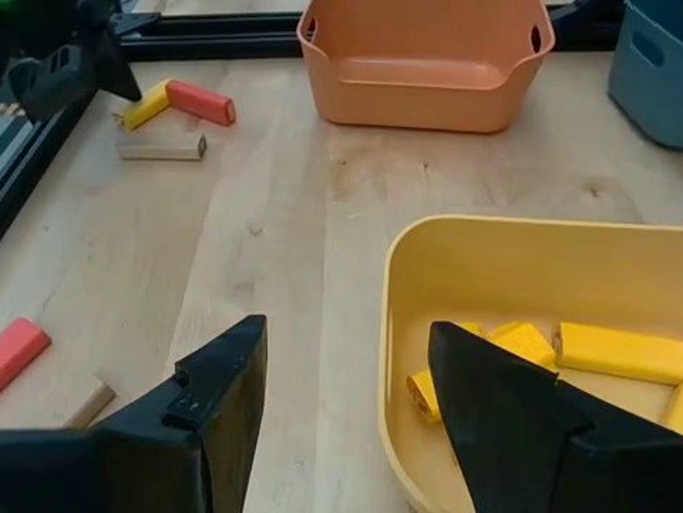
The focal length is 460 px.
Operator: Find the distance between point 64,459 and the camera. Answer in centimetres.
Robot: about 3.3cm
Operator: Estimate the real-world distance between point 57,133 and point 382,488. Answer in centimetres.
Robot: about 42.2cm
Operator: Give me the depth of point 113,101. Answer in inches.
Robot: about 18.6in
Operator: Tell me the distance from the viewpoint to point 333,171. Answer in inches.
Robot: about 15.5in
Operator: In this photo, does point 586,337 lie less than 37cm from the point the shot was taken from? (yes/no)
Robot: yes
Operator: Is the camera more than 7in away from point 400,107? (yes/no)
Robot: yes
